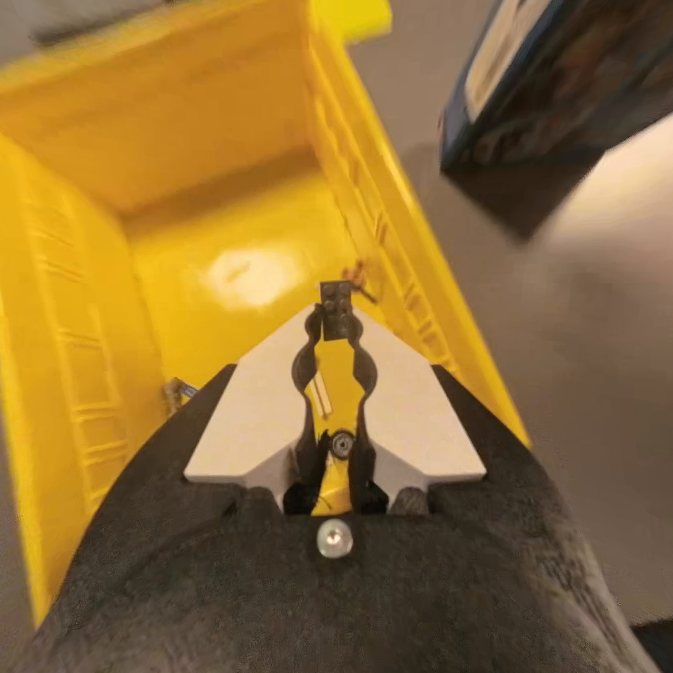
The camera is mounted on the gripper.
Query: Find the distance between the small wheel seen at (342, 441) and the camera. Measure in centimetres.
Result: 21.7
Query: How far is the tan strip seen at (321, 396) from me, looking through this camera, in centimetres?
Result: 22.8
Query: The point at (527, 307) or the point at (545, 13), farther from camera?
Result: point at (527, 307)
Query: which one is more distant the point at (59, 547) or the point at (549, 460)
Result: point at (549, 460)
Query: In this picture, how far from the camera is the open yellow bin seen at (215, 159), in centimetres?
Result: 25.2
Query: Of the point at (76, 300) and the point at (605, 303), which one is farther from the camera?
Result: point at (605, 303)
